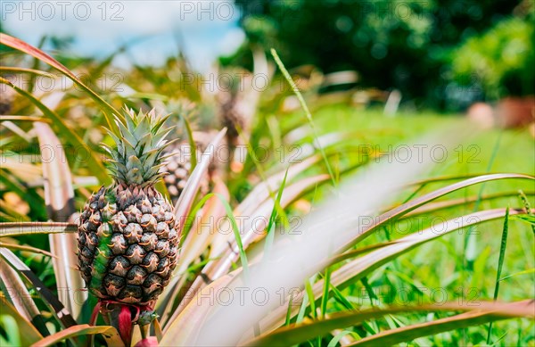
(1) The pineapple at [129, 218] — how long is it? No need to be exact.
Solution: 9 inches or so.
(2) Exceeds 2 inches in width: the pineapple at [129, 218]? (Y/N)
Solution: Y.
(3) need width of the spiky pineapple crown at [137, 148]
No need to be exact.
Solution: Best guess: 4 inches.
